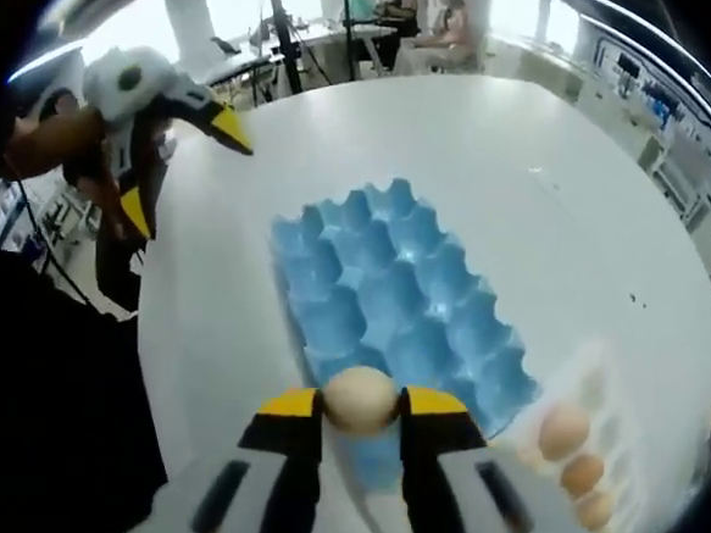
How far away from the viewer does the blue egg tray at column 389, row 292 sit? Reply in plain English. The picture puts the blue egg tray at column 389, row 292 at a depth of 0.20 meters.
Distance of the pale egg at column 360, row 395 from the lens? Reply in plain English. From the look of it, the pale egg at column 360, row 395 is 0.09 meters from the camera.
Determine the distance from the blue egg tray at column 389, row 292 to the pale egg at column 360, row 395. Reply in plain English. The direct distance between the blue egg tray at column 389, row 292 and the pale egg at column 360, row 395 works out to 0.11 meters.
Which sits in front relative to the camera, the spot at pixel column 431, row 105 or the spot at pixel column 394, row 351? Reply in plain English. Between the spot at pixel column 431, row 105 and the spot at pixel column 394, row 351, the lens is nearest to the spot at pixel column 394, row 351.
